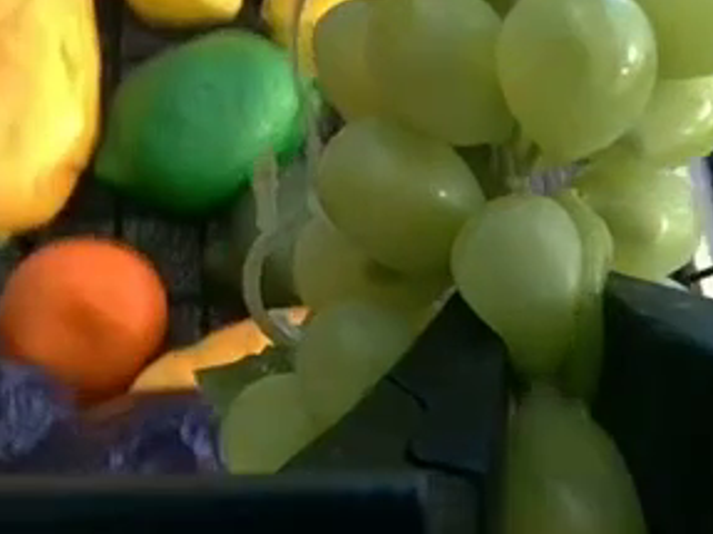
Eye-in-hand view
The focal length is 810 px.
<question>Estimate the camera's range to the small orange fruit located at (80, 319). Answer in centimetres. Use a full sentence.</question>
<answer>The camera is separated from the small orange fruit located at (80, 319) by 21.3 cm.</answer>
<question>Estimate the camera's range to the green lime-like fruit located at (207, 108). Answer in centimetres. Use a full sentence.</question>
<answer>The camera is separated from the green lime-like fruit located at (207, 108) by 23.6 cm.</answer>
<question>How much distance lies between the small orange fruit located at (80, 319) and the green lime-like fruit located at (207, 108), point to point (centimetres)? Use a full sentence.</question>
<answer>distance from the small orange fruit located at (80, 319) to the green lime-like fruit located at (207, 108) is roughly 6.7 cm</answer>
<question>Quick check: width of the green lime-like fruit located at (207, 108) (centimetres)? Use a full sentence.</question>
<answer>From the image, the width of the green lime-like fruit located at (207, 108) is estimated at 6.3 cm.</answer>
